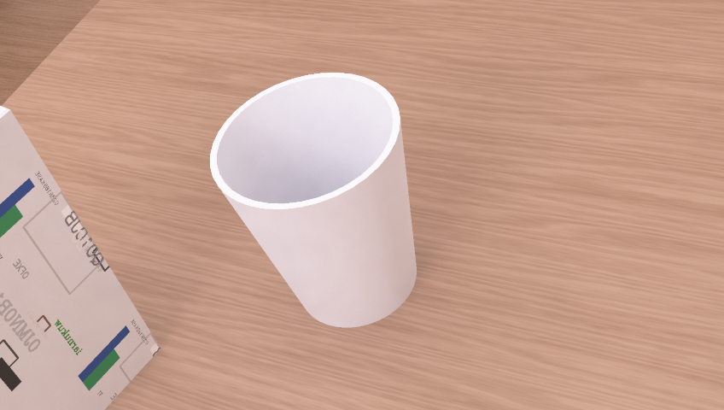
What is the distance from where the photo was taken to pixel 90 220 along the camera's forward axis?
1.888ft

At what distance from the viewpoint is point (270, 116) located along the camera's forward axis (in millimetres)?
466

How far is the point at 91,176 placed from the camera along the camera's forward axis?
60.2 cm

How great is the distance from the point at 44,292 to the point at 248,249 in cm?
12.4

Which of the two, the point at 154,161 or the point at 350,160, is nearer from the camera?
the point at 350,160

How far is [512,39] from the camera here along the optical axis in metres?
0.596

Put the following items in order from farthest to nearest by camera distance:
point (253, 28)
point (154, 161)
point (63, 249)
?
point (253, 28), point (154, 161), point (63, 249)

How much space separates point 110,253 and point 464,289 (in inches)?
7.69

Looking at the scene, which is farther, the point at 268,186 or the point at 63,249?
the point at 268,186

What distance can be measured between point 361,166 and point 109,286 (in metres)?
0.126

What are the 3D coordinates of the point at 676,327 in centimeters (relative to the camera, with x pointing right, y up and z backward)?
(13.2, -5.1, -43.7)

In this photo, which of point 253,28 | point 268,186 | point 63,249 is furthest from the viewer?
point 253,28

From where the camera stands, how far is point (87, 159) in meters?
0.615

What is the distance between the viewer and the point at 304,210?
407 mm

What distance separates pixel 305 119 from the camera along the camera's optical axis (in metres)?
0.473

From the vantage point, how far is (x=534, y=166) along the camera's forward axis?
1.712ft

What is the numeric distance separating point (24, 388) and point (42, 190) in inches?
3.42

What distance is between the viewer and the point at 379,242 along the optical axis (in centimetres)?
43.9

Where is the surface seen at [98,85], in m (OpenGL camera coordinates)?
(-0.168, 0.076, -0.665)

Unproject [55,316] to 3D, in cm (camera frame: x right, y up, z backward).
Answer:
(-12.9, -4.7, -43.9)

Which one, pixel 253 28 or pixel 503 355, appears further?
pixel 253 28

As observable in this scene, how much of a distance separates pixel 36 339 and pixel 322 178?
0.147 meters

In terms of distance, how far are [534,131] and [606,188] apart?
5.6cm
